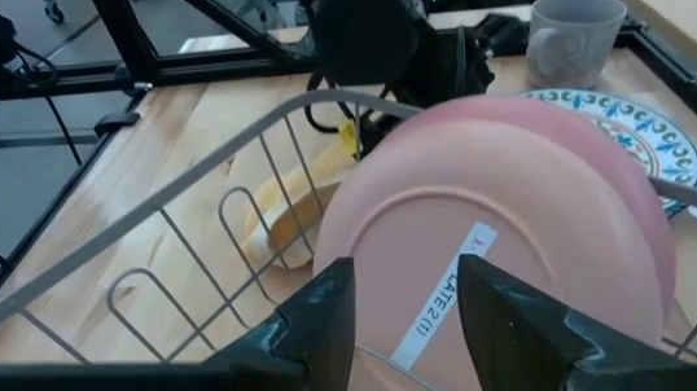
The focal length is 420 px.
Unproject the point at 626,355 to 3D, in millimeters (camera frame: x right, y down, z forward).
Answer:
(39, 22, 56)

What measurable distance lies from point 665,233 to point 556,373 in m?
0.19

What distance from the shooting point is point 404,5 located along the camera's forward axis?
0.848 ft

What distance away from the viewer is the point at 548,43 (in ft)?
1.56

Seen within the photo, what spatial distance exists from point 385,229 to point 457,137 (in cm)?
6.1

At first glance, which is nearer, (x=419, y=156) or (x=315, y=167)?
(x=419, y=156)

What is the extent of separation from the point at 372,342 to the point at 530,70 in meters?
0.43

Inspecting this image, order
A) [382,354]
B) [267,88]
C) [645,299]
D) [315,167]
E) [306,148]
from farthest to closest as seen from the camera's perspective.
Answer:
[267,88] → [306,148] → [315,167] → [382,354] → [645,299]

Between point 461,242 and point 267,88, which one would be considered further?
point 267,88

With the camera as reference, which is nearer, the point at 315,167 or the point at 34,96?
the point at 315,167

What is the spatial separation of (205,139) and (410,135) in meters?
0.38

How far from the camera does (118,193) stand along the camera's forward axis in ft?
1.59

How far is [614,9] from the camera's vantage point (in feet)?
1.60

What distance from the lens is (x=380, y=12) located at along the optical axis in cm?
25.6

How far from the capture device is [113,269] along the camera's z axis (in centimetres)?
40.0

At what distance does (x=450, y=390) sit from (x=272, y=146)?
0.38m

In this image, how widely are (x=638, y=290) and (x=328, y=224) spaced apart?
159 millimetres

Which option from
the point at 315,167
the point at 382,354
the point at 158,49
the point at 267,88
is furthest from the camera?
the point at 158,49

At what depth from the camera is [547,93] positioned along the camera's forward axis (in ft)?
1.57

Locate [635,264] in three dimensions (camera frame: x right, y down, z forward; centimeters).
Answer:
(12.9, 3.1, 18.2)

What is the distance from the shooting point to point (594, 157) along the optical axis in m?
0.20

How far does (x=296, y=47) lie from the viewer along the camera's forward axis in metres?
0.65

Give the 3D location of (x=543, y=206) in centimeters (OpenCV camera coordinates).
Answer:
(9.1, 0.5, 19.3)
